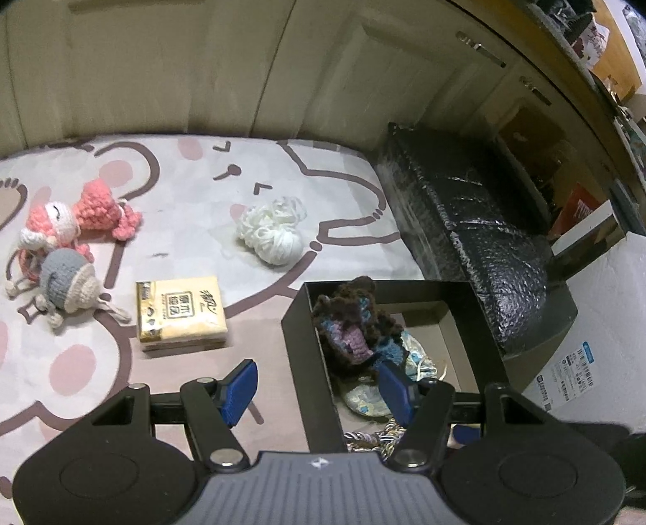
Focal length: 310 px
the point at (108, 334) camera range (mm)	215
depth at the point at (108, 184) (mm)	292
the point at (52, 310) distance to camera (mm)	186
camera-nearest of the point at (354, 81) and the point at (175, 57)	point at (175, 57)
